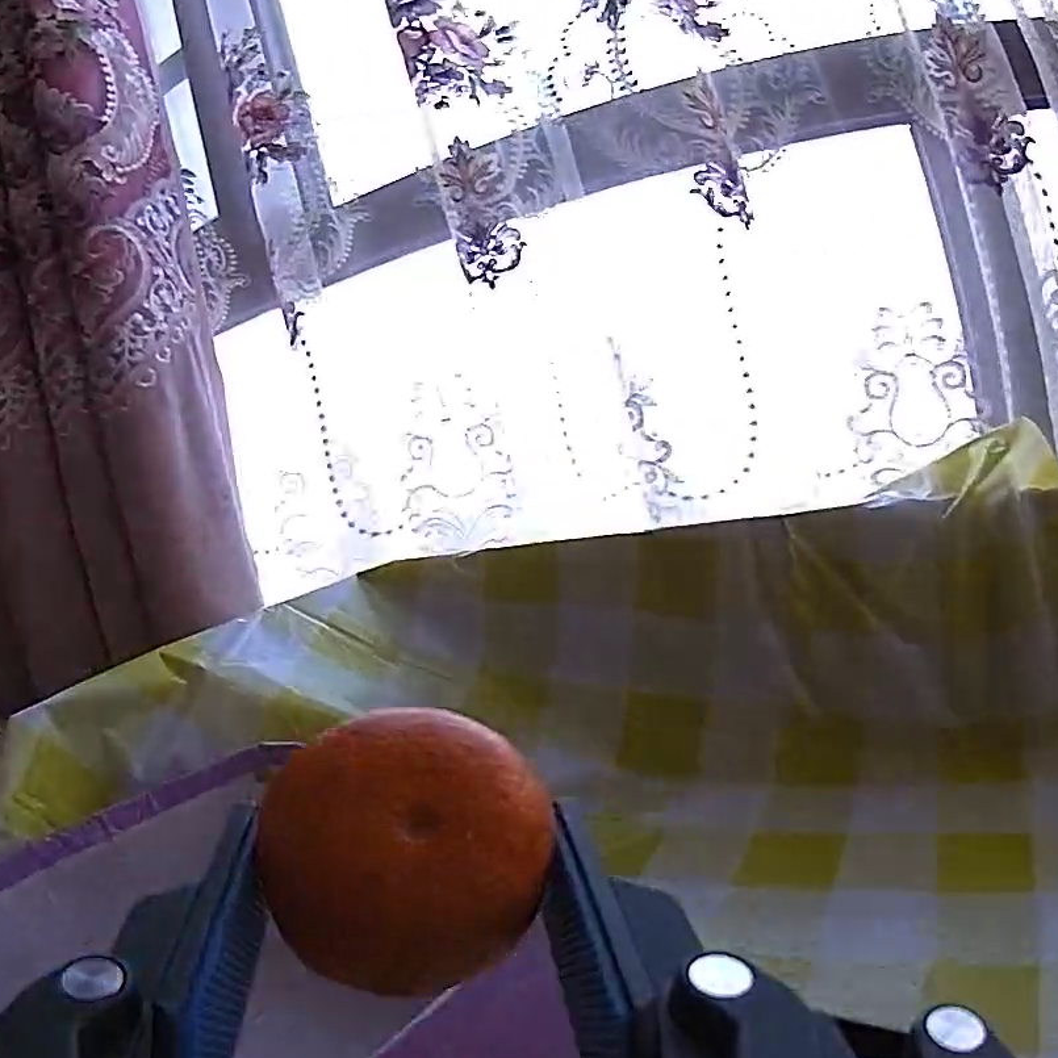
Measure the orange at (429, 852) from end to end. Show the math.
Physical size ≈ 3.9 cm
Edges: (256, 852), (551, 852)
Apparent size = 551 - 256 = 295 px
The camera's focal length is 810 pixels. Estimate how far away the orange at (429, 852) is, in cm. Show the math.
Distance from the camera = focal length · physical size / apparent size = 810 · 3.9 / 295 = 10.7 cm
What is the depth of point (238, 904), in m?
0.10
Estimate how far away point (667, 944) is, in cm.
8.4
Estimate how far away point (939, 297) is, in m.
0.51
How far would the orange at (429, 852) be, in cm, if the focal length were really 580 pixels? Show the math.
Distance from the camera = focal length · physical size / apparent size = 580 · 3.9 / 295 = 7.7 cm
